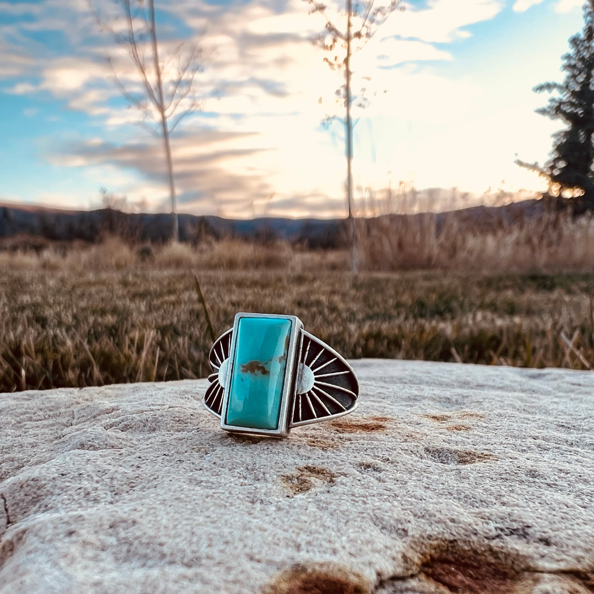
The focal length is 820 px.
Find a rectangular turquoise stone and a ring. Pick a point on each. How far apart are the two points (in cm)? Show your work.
Rectangular turquoise stone: at (258, 372), depth ~ 13.1 cm
Ring: at (276, 376), depth ~ 13.1 cm
Difference in the image plane ~ 0.3 cm
Depth difference = 13.1 - 13.1 = 0.0 cm
Total distance = sqrt(difference in the image plane**2 + depth difference**2) = sqrt(0.3**2 + 0.0**2) = 0.3 cm
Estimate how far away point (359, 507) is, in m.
0.107
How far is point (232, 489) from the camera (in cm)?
11.1
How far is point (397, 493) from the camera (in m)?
0.111
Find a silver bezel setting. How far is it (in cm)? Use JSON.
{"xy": [286, 384], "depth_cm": 13.1}
